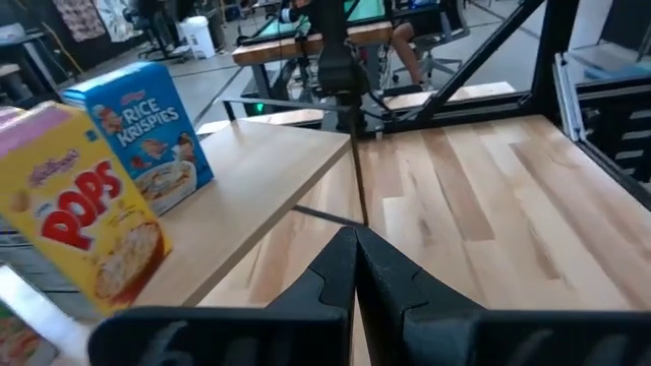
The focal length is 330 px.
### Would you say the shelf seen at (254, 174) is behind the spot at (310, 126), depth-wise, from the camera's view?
no

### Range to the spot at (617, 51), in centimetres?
272.2

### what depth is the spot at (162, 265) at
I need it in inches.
10.1

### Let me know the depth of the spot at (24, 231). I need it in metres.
0.169

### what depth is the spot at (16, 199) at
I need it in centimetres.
16.7

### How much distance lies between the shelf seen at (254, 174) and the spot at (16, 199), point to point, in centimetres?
19.6

